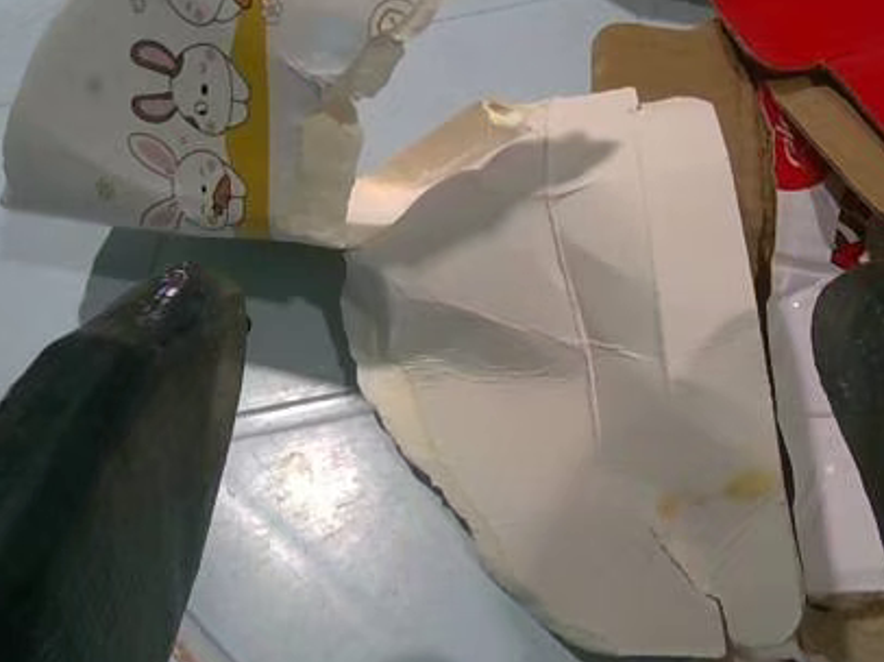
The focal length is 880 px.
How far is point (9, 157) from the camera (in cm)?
16.1
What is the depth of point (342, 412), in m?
0.161
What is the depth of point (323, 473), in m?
0.153
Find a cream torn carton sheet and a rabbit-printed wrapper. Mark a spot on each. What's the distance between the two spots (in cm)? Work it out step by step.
Cream torn carton sheet: at (588, 327), depth ≈ 13.7 cm
Rabbit-printed wrapper: at (221, 44), depth ≈ 14.3 cm
Difference in the image plane ≈ 7.5 cm
Depth difference = 14.3 − 13.7 = 0.6 cm
Total distance = √(difference in the image plane² + depth difference²) = √(7.5² + 0.6²) = 7.5 cm
